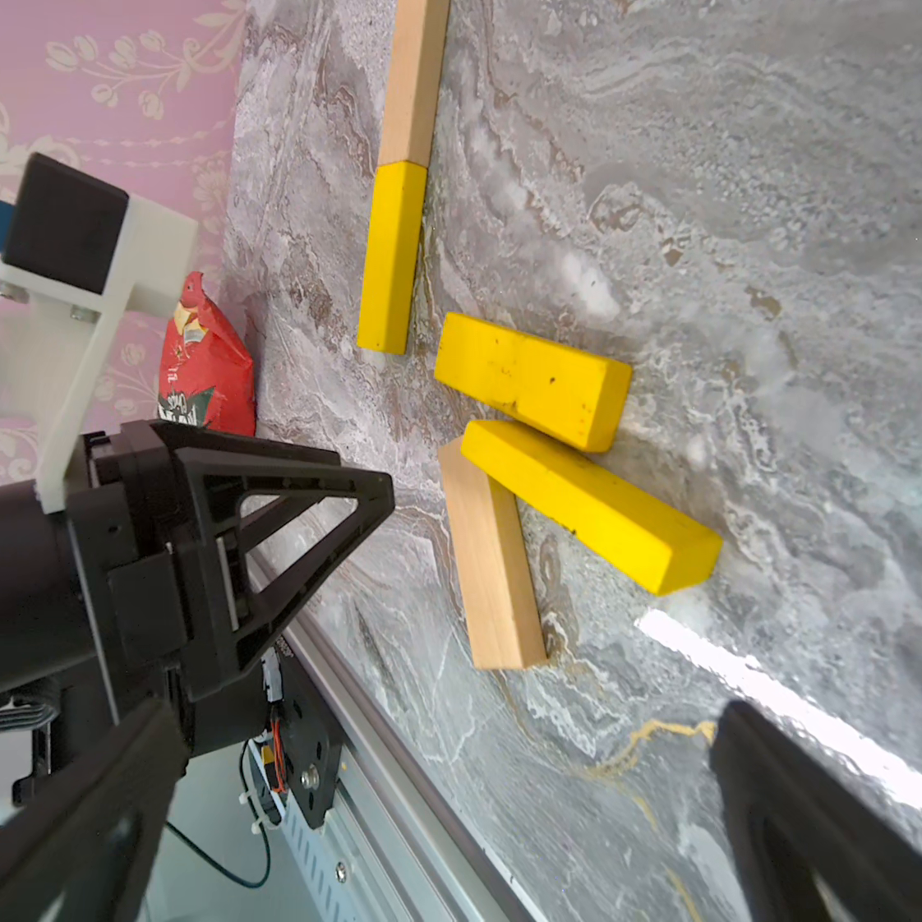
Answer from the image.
please estimate depth for the stem at (398, 260)
Answer:
around 286 mm
Is the stem at (398, 260) leftwards compared to the claw?
Answer:
yes
In the wrist-mounted camera's picture, how far above or below the tool's aim does the stem at (398, 260) appear?
Answer:
up: 29 mm
